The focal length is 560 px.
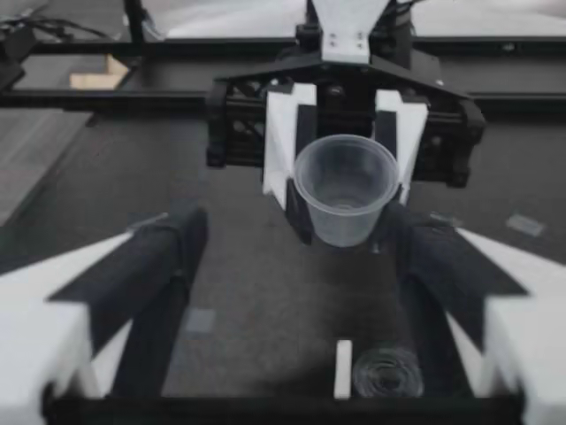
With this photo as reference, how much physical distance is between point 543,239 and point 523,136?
18.3 centimetres

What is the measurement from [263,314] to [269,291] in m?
0.025

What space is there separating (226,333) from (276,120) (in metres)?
0.200

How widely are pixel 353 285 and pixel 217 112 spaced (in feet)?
0.709

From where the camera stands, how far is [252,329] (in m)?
0.412

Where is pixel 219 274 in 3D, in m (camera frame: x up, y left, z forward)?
(-0.044, 0.049, 0.462)

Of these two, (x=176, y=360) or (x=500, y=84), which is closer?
(x=176, y=360)

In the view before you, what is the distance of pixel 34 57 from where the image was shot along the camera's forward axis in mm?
874

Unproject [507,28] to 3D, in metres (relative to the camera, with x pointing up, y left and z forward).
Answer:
(0.303, -0.358, 0.887)

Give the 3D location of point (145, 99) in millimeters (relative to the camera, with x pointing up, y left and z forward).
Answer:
(151, 168, 701)

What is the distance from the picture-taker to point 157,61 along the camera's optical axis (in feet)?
2.759

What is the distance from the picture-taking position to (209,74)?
793mm

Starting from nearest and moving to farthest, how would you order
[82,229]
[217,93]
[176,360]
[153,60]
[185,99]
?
1. [217,93]
2. [176,360]
3. [82,229]
4. [185,99]
5. [153,60]

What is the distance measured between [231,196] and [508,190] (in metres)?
0.268

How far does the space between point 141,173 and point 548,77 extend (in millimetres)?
540

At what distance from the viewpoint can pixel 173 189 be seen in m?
0.568

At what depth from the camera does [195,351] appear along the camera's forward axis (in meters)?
0.396

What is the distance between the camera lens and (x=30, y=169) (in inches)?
24.08

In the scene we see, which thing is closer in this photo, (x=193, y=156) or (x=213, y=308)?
(x=213, y=308)

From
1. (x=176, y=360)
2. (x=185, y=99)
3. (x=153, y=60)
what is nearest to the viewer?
(x=176, y=360)

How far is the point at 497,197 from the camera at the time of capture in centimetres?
53.2

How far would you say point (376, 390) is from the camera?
1.201ft
